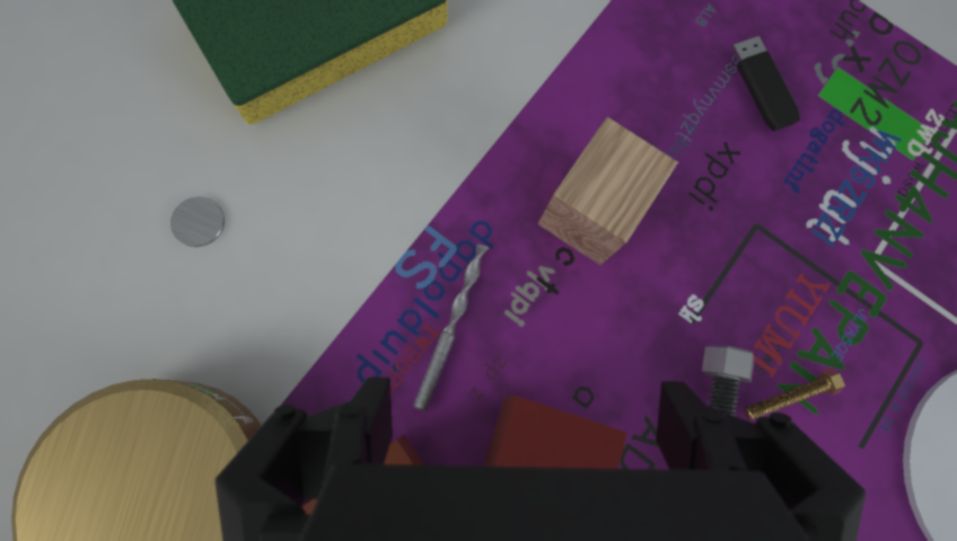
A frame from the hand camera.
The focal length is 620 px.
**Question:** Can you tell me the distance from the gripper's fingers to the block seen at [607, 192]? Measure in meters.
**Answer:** 0.110 meters

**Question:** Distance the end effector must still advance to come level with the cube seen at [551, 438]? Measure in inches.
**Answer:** 1.9 inches

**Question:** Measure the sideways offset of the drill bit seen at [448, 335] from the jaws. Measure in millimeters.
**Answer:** 28 millimeters left

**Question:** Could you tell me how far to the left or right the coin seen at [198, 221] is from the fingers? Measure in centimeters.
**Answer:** 13.9 centimeters left

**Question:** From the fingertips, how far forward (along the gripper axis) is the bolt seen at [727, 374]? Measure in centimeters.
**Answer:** 8.9 centimeters

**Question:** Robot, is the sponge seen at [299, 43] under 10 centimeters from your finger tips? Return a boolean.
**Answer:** false

